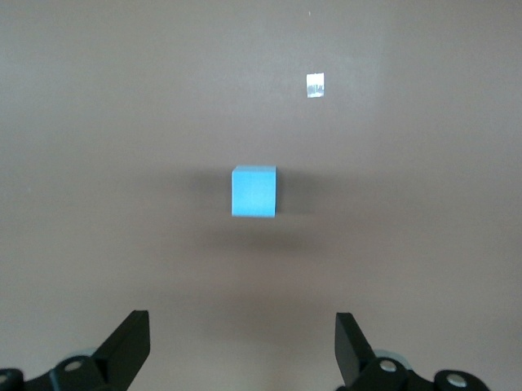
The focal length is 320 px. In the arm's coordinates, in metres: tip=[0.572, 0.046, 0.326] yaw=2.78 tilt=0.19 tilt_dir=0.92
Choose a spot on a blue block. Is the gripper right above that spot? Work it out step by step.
Blue block: at (253, 181)
Going straight down, the gripper lands at: (266, 191)
Gap right in the image ≈ -0.017 m
Gap up in the image ≈ 0.014 m
Image right, in the arm's axes = (cos(yaw), sin(yaw)) = (cos(2.78), sin(2.78)) = (-0.935, 0.354)
Image up, in the arm's axes = (-sin(yaw), cos(yaw)) = (-0.354, -0.935)
Move = gap right × image right + gap up × image up = -0.017 × (-0.935, 0.354) + 0.014 × (-0.354, -0.935) = (0.011, -0.019) m
Target = tip + move = (0.572, 0.046) + (0.011, -0.019) = (0.583, 0.027) m
Length of the move = √(0.011² + (-0.019)²) = 0.022 m
Lined up (within 0.02 m)? 0.022 ≥ 0.02, so no
